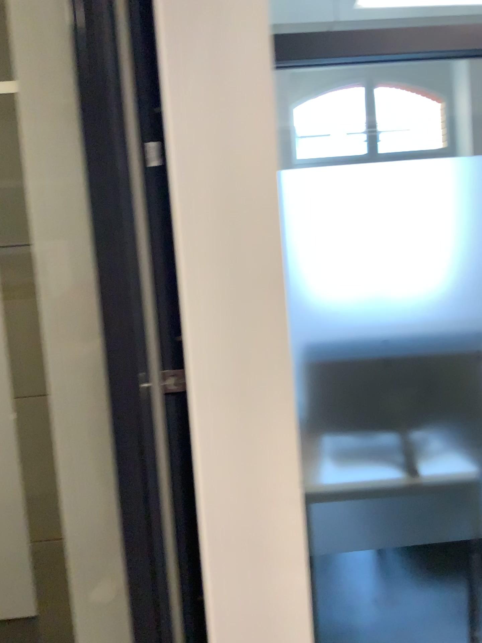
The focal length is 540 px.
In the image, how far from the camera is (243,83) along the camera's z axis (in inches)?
47.1

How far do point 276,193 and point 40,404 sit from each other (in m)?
1.06

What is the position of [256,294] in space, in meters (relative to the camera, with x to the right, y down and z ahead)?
(0.03, -0.06, 1.23)

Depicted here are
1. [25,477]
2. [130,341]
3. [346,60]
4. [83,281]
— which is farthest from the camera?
[25,477]

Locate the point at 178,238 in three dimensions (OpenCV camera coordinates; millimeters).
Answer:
(-144, -183, 1212)

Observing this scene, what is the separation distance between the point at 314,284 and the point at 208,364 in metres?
0.56

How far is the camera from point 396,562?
254cm

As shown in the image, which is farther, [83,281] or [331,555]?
[331,555]

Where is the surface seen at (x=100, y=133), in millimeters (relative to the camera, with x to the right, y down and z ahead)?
(-286, -377, 1083)

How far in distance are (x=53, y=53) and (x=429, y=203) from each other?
1.13 meters

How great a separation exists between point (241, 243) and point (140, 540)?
69 cm

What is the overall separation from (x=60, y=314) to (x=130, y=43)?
2.00 feet

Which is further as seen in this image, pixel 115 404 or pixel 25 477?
pixel 25 477

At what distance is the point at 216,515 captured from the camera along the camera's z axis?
1.27 metres

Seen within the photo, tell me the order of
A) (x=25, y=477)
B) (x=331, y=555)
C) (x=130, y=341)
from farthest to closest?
(x=331, y=555) > (x=25, y=477) > (x=130, y=341)

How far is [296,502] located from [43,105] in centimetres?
109

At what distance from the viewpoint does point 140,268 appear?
122 centimetres

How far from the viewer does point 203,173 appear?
3.96 ft

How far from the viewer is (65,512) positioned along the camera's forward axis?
1.26 metres

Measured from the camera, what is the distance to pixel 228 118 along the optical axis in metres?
1.20

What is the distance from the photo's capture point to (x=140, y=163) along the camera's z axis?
1203 millimetres

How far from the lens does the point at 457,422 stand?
172 cm

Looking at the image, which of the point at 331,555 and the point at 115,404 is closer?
the point at 115,404
